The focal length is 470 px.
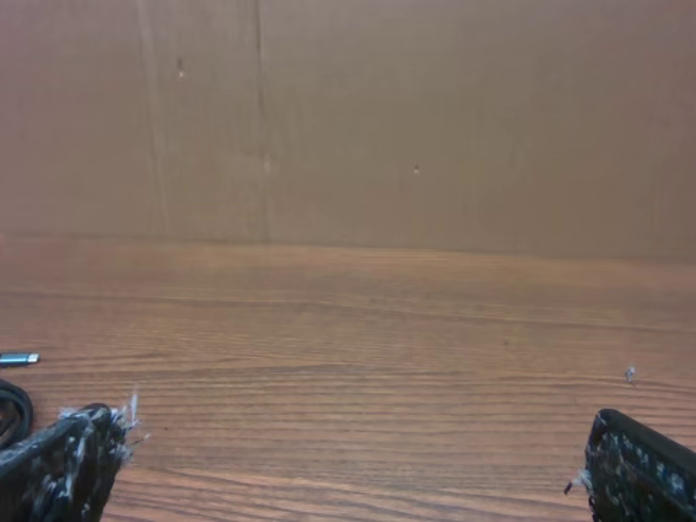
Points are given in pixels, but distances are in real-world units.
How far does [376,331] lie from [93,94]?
0.466 m

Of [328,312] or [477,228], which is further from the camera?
[477,228]

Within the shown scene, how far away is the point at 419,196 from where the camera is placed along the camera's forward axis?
613mm

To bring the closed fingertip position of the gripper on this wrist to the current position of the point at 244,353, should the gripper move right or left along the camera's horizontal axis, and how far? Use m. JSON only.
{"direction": "left", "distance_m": 0.097}

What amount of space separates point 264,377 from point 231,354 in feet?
0.158

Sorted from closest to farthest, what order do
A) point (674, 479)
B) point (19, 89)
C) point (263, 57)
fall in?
point (674, 479) < point (263, 57) < point (19, 89)

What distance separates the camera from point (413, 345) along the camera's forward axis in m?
0.441

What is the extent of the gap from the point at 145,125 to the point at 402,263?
37.4 centimetres

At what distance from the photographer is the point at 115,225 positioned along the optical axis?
0.669 meters

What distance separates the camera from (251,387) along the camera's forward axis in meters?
0.388

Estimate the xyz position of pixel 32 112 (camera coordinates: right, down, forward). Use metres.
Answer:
(-0.407, -0.192, 0.613)

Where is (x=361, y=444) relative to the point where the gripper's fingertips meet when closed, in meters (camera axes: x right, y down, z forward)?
(0.007, 0.096, 0.239)

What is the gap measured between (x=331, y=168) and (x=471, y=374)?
32.6 centimetres

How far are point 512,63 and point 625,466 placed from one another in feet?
1.801

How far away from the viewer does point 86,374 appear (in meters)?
0.401

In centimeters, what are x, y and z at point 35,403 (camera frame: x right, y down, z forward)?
(-24.3, 11.1, 37.0)

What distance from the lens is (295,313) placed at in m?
0.492

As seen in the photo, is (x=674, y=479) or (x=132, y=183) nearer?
(x=674, y=479)

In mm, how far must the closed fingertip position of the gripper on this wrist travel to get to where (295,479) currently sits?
241

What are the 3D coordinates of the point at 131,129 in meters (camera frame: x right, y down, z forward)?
(-0.279, -0.169, 0.612)

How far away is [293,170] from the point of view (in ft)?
2.018

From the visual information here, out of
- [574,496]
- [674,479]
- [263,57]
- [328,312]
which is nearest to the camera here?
[674,479]

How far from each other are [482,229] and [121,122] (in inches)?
19.32

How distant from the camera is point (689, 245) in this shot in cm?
60.9

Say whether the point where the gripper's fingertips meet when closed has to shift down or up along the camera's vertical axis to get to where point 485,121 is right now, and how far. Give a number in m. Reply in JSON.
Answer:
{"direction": "up", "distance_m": 0.205}

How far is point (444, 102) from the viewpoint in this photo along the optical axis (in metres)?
0.563

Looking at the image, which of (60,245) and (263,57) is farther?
(60,245)
